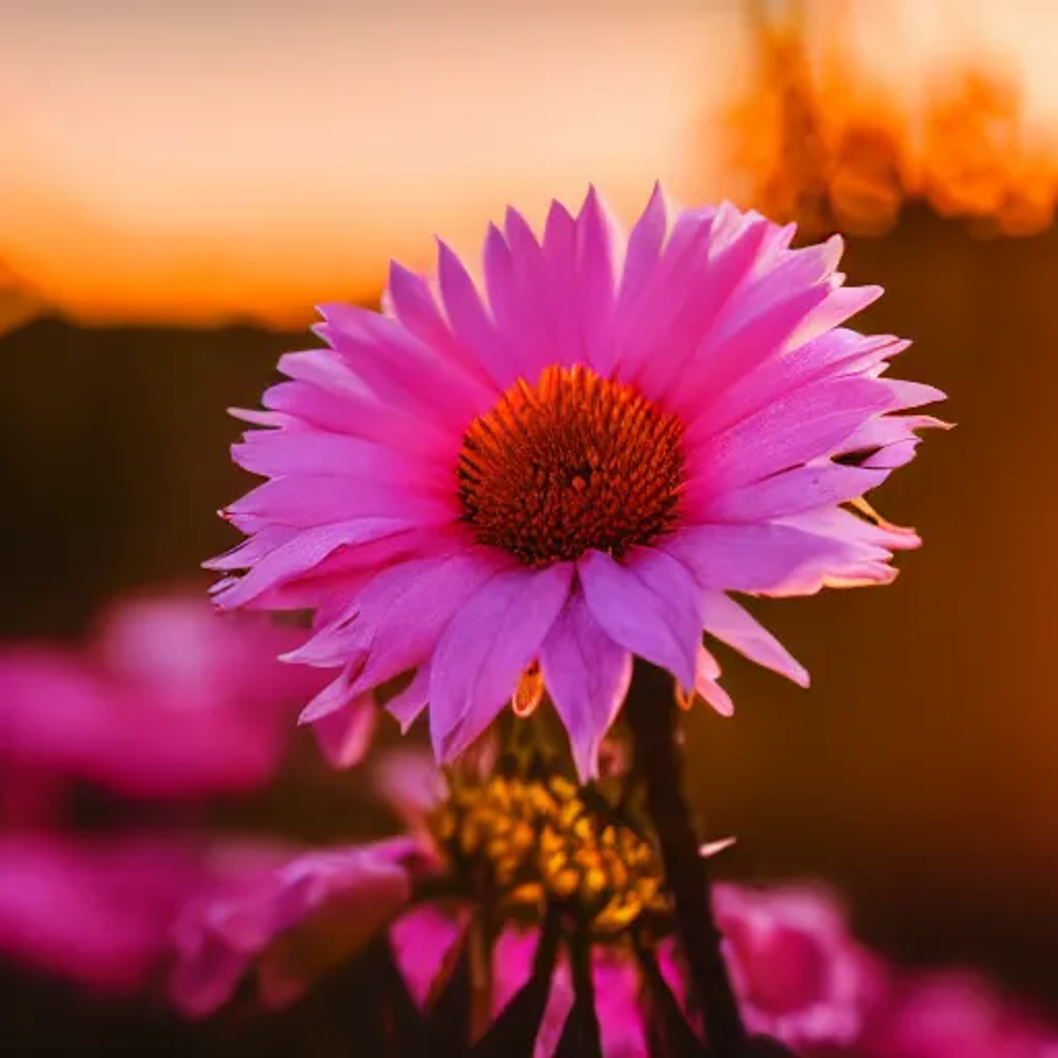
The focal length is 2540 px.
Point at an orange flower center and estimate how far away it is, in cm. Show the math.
Position in the image: (571, 468)
Opposite edges: (459, 484), (682, 453)
Apparent size = √((682 - 459)² + (484 - 453)²) = 225 px
Physical size ≈ 2.7 cm
Distance = focal length · physical size / apparent size = 2540 · 2.7 / 225 = 30.5 cm
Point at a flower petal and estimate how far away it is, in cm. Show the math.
Position in the image: (490, 651)
Opposite edges: (434, 751), (561, 563)
Apparent size = √((561 - 434)² + (751 - 563)²) = 227 px
Physical size ≈ 2.4 cm
Distance = focal length · physical size / apparent size = 2540 · 2.4 / 227 = 26.9 cm
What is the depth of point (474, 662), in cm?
26.5
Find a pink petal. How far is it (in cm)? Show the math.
Position in the image: (784, 377)
Opposite edges: (676, 412), (906, 341)
Apparent size = √((906 - 676)² + (412 - 341)²) = 241 px
Physical size ≈ 2.7 cm
Distance = focal length · physical size / apparent size = 2540 · 2.7 / 241 = 28.5 cm
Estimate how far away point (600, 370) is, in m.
0.307
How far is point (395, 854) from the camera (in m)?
0.317
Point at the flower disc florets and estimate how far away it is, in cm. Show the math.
Position in the image: (550, 854)
Opposite edges: (439, 808), (668, 904)
Apparent size = √((668 - 439)² + (904 - 808)²) = 248 px
Physical size ≈ 2.9 cm
Distance = focal length · physical size / apparent size = 2540 · 2.9 / 248 = 29.7 cm
